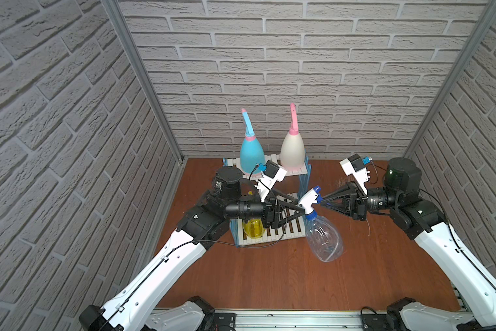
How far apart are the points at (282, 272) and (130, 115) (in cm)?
79.7
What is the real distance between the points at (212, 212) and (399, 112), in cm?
94.9
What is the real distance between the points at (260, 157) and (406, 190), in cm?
41.6
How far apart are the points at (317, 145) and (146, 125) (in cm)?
77.8
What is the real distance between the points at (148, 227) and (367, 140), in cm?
108.7
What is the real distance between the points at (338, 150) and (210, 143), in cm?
65.5
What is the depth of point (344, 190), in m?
0.587
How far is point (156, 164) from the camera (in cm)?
105.5
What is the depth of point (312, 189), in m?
0.582
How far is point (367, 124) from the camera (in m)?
1.116
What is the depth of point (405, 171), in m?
0.503
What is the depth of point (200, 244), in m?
0.458
